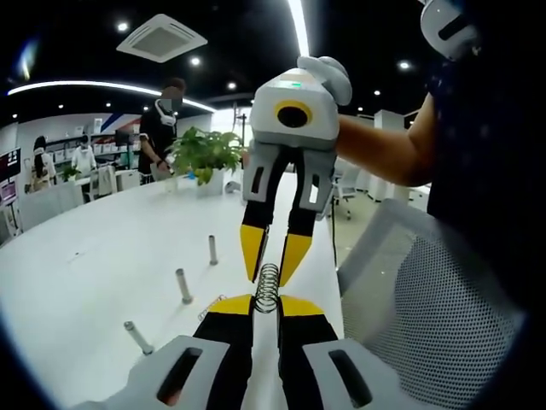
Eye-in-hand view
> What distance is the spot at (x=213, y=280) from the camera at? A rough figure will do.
28 centimeters.
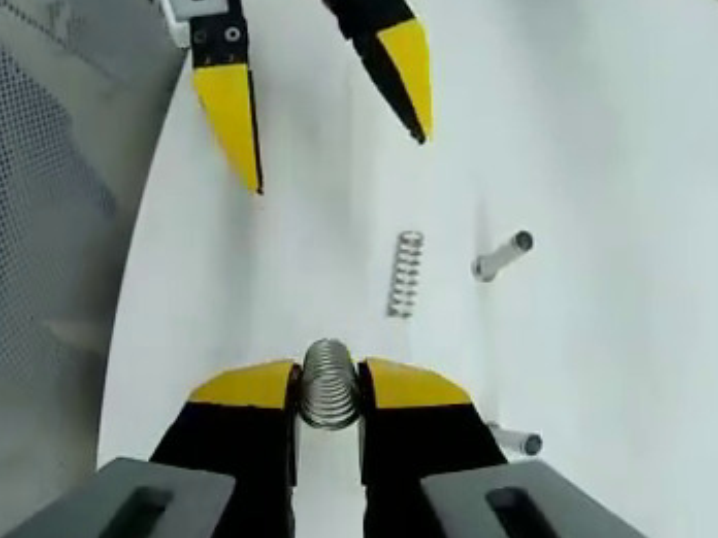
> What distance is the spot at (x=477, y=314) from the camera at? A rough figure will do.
26 centimeters.
